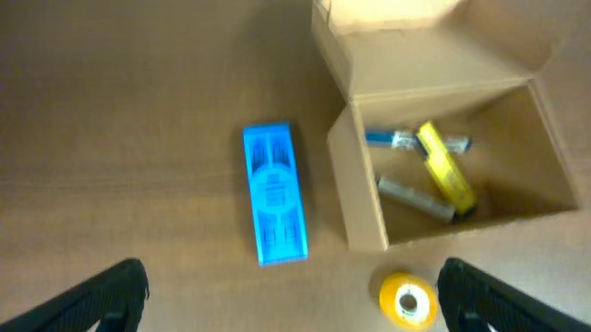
[request] If the tape roll slid straight away from the gripper, which way would it move across this image, right or left?
[reply] right
[request] If this photo were printed as a transparency, would the tape roll appear on the left or right when viewed face-up?
[reply] right
